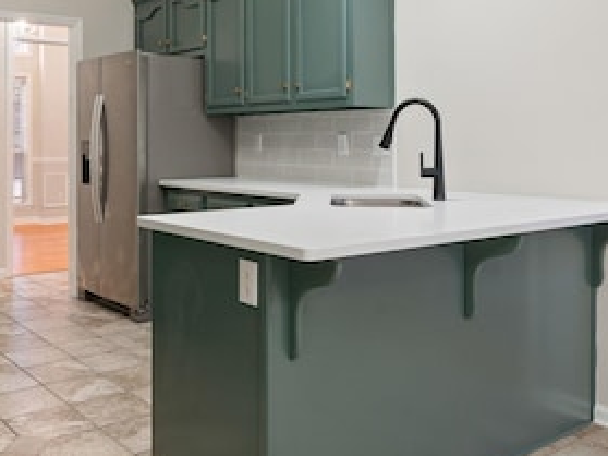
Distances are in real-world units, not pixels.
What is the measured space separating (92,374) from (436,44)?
235 cm

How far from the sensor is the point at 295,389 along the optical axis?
6.76 ft

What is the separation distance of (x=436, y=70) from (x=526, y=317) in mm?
1394

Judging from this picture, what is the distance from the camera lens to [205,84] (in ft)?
15.4

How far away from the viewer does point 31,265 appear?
6.37 m

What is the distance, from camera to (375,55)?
3837 millimetres

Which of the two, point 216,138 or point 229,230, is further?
point 216,138

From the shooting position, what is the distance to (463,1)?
355 cm

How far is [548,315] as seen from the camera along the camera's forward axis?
297 centimetres

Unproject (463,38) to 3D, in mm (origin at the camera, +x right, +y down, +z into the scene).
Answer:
(761, -924, 3570)

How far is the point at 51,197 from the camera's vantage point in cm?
919

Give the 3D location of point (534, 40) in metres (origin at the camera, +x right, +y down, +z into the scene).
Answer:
(1.00, -0.83, 3.28)

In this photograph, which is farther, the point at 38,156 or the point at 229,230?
the point at 38,156

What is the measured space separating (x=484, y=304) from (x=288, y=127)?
231 centimetres

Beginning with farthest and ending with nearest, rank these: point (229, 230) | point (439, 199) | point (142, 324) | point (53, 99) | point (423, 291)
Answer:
point (53, 99), point (142, 324), point (439, 199), point (423, 291), point (229, 230)

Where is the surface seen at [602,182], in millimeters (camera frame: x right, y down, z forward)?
(1184, -200, 3118)

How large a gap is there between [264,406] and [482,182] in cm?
192

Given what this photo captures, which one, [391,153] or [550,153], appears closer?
[550,153]

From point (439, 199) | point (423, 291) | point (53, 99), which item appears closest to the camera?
point (423, 291)

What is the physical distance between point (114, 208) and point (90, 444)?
84.3 inches

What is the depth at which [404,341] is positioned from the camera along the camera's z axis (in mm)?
2372

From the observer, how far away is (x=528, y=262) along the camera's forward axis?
285 centimetres

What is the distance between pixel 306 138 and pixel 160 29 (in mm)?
1456
